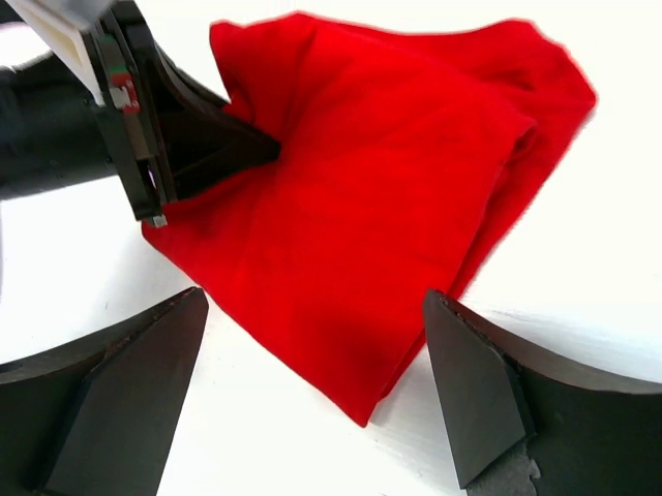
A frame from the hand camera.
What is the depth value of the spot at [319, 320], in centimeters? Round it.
26 cm
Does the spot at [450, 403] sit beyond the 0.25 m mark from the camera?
no
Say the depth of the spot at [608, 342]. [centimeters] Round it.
20 cm
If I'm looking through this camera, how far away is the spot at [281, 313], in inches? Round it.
11 in
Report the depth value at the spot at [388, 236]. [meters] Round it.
0.25 m
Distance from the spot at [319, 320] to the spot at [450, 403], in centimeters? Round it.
15 cm
